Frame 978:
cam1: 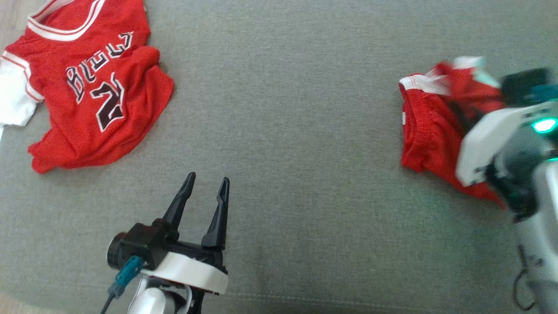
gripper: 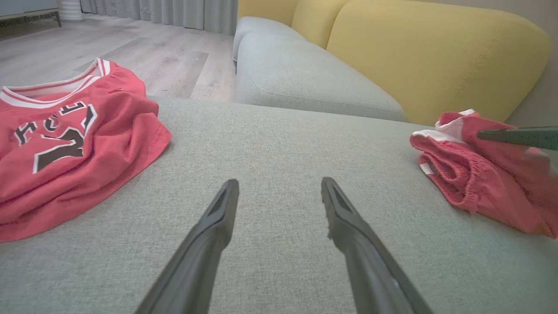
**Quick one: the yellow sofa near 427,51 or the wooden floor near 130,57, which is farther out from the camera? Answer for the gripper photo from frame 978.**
wooden floor

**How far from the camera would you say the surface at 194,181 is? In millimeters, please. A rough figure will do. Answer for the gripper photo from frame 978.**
217

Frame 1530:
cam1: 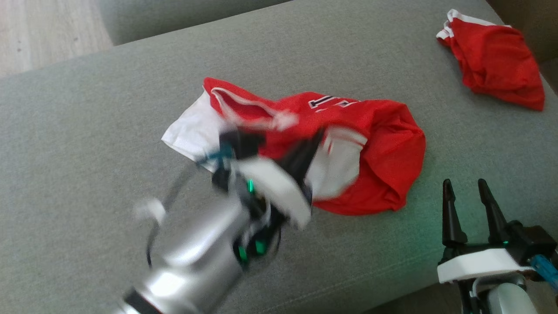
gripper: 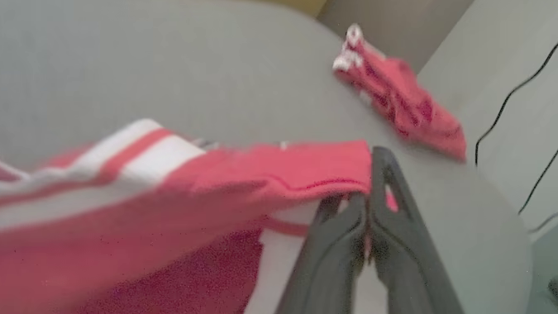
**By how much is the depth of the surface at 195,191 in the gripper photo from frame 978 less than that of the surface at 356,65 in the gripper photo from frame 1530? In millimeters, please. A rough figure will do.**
249

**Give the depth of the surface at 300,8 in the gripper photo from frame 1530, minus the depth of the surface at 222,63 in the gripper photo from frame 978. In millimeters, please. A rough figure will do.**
-1161

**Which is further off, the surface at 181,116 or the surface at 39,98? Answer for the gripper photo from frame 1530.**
surface at 181,116

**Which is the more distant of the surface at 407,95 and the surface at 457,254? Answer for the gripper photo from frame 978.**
surface at 407,95

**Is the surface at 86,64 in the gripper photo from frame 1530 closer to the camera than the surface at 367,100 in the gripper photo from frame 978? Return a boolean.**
True

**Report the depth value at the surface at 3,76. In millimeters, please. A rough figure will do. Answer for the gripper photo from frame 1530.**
269

